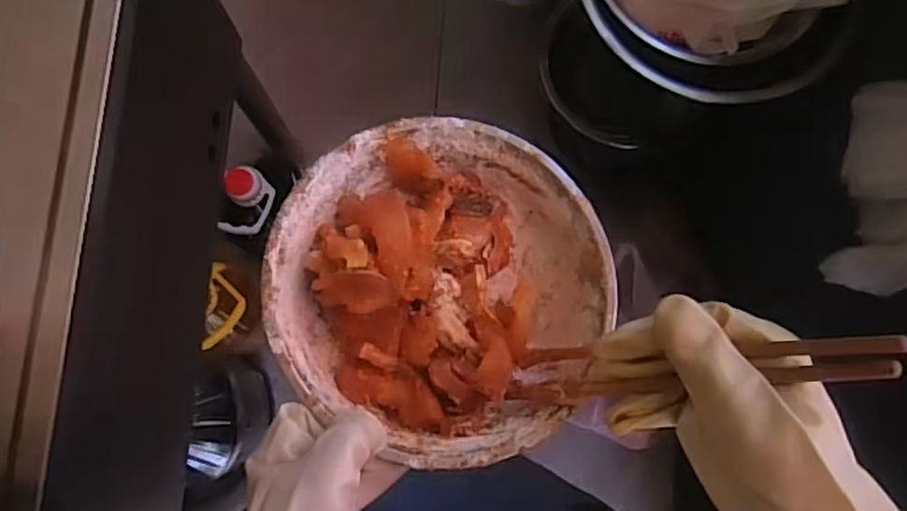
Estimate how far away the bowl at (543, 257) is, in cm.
41.5
